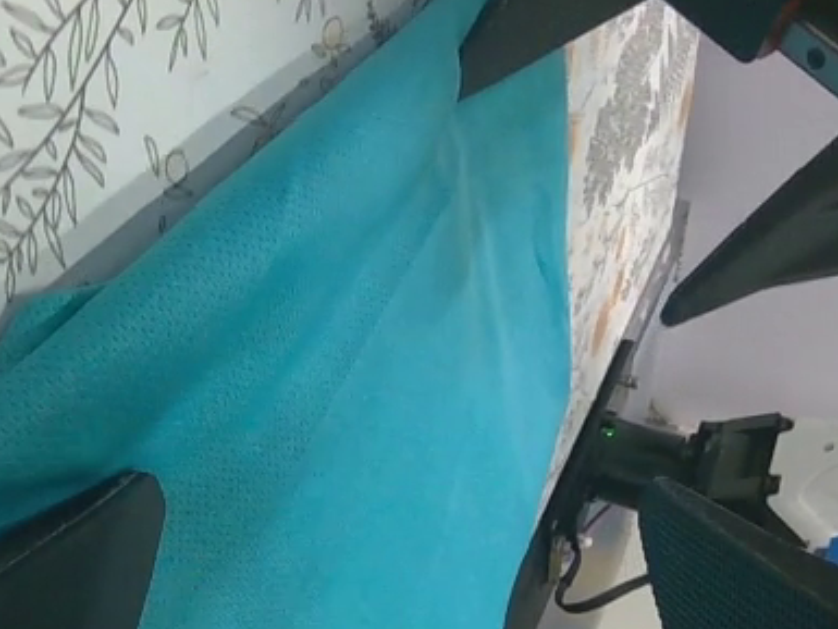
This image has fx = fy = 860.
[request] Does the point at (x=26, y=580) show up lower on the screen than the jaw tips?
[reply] yes
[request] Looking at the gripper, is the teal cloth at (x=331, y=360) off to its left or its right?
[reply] left
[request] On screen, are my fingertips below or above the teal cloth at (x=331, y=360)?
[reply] below
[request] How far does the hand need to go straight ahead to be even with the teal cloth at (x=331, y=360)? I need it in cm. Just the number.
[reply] 4.5
